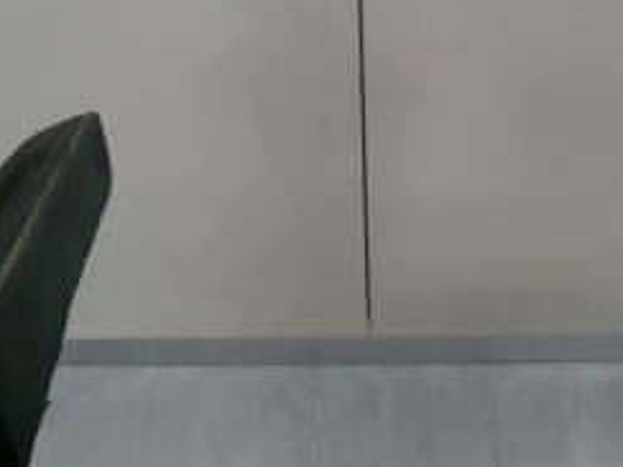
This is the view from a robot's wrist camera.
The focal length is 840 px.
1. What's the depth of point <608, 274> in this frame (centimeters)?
Approx. 73.6 cm.
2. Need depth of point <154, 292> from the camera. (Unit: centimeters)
Approx. 77.0 cm.
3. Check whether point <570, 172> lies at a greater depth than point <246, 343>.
No.
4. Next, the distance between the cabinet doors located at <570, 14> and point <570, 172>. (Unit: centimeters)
Approx. 14.4 cm.
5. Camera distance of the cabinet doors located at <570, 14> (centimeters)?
Approx. 55.8 cm.
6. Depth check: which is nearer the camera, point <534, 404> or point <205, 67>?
Point <205, 67>.
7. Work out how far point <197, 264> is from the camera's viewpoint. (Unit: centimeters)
Approx. 74.2 cm.
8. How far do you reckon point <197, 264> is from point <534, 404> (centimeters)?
Approx. 37.6 cm.
